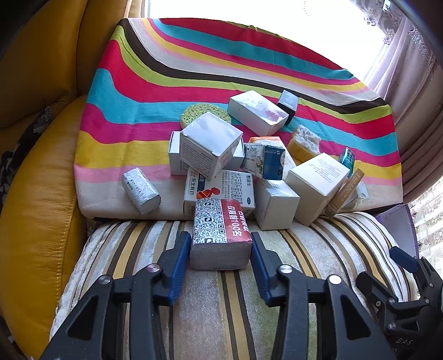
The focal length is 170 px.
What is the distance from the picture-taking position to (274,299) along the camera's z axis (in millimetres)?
63

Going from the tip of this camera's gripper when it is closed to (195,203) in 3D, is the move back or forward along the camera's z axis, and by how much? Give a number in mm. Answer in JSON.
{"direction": "forward", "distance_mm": 23}

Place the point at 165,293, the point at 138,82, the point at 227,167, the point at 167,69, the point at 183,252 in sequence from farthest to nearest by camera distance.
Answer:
the point at 167,69 → the point at 138,82 → the point at 227,167 → the point at 183,252 → the point at 165,293

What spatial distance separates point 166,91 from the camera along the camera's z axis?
0.293 m

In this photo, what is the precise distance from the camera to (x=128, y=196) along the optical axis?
0.595 feet

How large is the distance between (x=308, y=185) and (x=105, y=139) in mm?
279

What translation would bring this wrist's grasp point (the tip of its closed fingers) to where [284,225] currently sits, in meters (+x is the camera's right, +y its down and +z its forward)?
(0.067, 0.000, 0.032)

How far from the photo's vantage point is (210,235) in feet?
0.349

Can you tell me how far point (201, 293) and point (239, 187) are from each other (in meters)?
0.104

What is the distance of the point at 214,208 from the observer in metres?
0.133

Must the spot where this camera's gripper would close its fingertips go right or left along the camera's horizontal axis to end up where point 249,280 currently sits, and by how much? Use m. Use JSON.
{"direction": "right", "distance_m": 0.022}

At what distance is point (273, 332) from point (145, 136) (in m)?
0.269

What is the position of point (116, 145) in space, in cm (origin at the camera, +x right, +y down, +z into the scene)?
(-15.0, -6.7, 21.0)

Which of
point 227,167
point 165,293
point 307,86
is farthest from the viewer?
point 307,86

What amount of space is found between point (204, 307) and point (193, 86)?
0.375 meters

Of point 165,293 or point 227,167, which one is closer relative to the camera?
point 165,293

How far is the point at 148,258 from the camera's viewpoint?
118mm

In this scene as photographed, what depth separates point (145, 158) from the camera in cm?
21.0

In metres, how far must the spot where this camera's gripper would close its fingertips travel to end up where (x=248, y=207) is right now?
0.044

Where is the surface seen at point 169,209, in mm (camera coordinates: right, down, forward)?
(-54, 21, 184)

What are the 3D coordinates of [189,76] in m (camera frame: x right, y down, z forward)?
(-0.068, -0.273, 0.337)

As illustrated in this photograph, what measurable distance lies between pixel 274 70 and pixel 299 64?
0.134 metres

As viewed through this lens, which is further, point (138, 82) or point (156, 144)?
point (138, 82)

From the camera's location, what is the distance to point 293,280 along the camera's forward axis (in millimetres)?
66

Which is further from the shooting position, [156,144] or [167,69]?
[167,69]

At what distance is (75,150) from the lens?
0.171 meters

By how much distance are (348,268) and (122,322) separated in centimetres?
16.9
